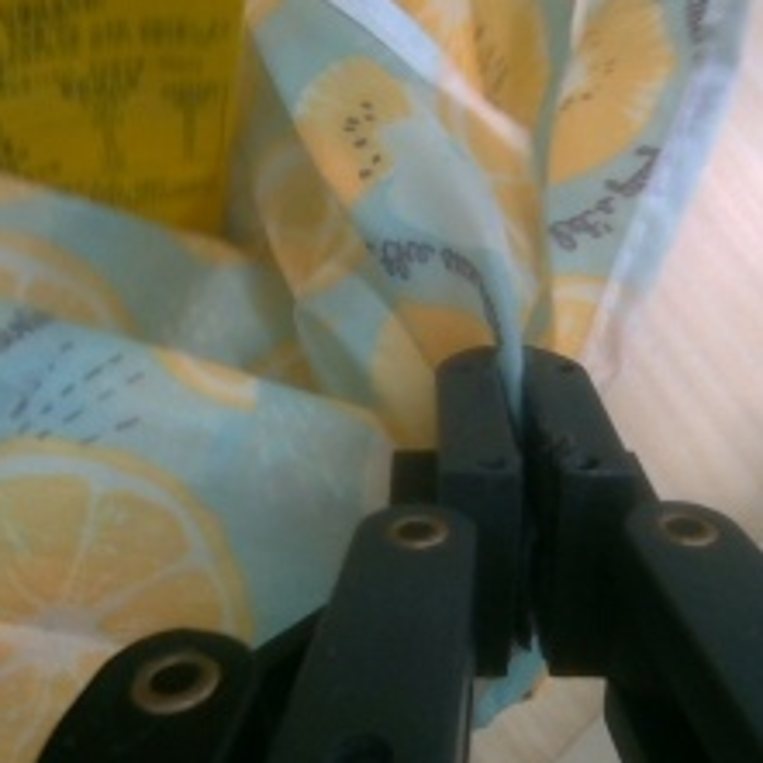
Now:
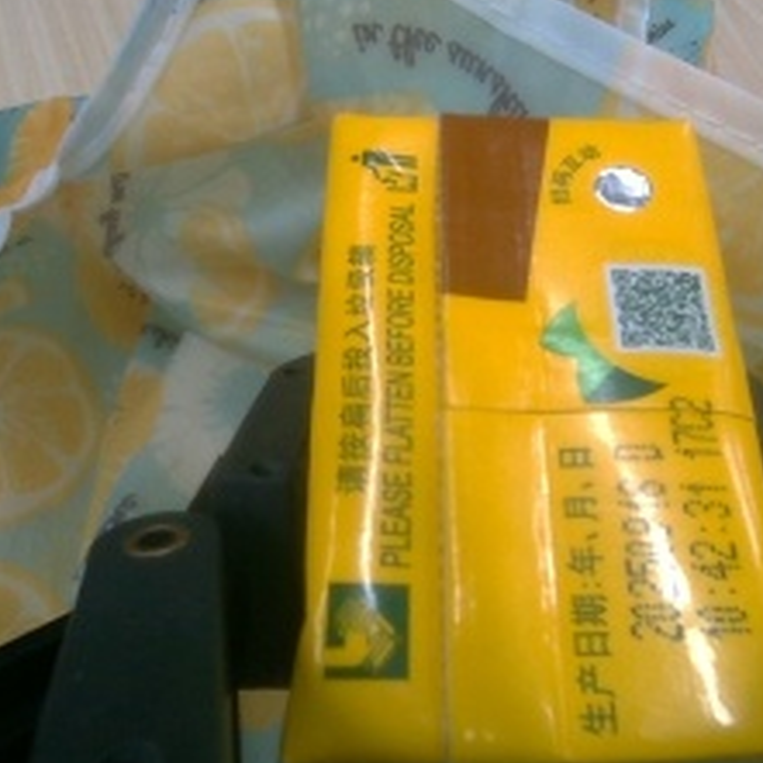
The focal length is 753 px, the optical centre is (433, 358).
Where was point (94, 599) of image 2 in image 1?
on the gripper
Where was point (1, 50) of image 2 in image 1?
out of view
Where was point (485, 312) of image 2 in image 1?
out of view
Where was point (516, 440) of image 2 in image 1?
out of view
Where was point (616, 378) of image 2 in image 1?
out of view
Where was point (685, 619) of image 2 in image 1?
out of view
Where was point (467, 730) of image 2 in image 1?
out of view
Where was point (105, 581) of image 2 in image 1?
on the gripper
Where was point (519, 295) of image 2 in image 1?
out of view
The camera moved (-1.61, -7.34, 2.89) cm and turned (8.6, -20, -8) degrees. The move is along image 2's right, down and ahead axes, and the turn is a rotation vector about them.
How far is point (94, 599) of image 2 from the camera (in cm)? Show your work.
Same point in image 1: it moves with the camera, so can't triangulate
Depth by eye ≈ 5.7 cm
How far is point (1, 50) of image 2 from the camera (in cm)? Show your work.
Same point in image 1: out of view, so can't triangulate
Depth by eye ≈ 22.7 cm
